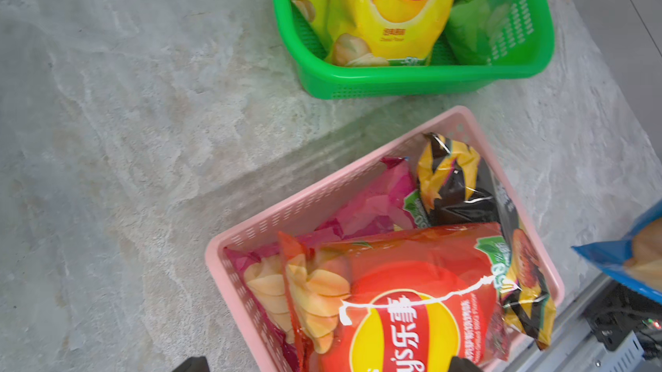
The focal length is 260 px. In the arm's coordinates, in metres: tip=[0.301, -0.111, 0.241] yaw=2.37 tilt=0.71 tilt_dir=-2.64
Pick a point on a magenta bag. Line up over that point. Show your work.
Magenta bag: at (367, 208)
Spot straight below the gripper: (301, 325)
Error right in the image ≈ 0.074 m
Error up in the image ≈ 0.092 m
Image right, in the arm's axes = (cos(yaw), sin(yaw)) = (cos(2.37), sin(2.37)) = (-0.717, 0.697)
Image up, in the arm's axes = (-sin(yaw), cos(yaw)) = (-0.697, -0.717)
Move = error right * image right + error up * image up = 0.074 * (-0.717, 0.697) + 0.092 * (-0.697, -0.717) = (-0.117, -0.014) m
Target = tip + move = (0.301, -0.111) + (-0.117, -0.014) = (0.184, -0.125) m
Length of the move = sqrt((-0.117)^2 + (-0.014)^2) = 0.118 m
Lined up already (within 0.02 m)? 0.118 >= 0.02, so no
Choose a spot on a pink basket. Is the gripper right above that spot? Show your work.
Pink basket: at (249, 231)
Spot straight below the gripper: (301, 325)
Error right in the image ≈ -0.040 m
Error up in the image ≈ 0.068 m
Image right, in the arm's axes = (cos(yaw), sin(yaw)) = (cos(2.37), sin(2.37)) = (-0.717, 0.697)
Image up, in the arm's axes = (-sin(yaw), cos(yaw)) = (-0.697, -0.717)
Move = error right * image right + error up * image up = -0.040 * (-0.717, 0.697) + 0.068 * (-0.697, -0.717) = (-0.019, -0.077) m
Target = tip + move = (0.301, -0.111) + (-0.019, -0.077) = (0.282, -0.188) m
Length of the move = sqrt((-0.019)^2 + (-0.077)^2) = 0.079 m
Lined up (within 0.02 m)? 0.079 >= 0.02, so no
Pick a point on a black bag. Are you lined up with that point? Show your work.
Black bag: at (459, 183)
Spot straight below the gripper: (301, 325)
Error right in the image ≈ 0.150 m
Error up in the image ≈ 0.108 m
Image right, in the arm's axes = (cos(yaw), sin(yaw)) = (cos(2.37), sin(2.37)) = (-0.717, 0.697)
Image up, in the arm's axes = (-sin(yaw), cos(yaw)) = (-0.697, -0.717)
Move = error right * image right + error up * image up = 0.150 * (-0.717, 0.697) + 0.108 * (-0.697, -0.717) = (-0.183, 0.027) m
Target = tip + move = (0.301, -0.111) + (-0.183, 0.027) = (0.118, -0.084) m
Length of the move = sqrt((-0.183)^2 + 0.027^2) = 0.185 m
Lined up (within 0.02 m)? 0.185 >= 0.02, so no
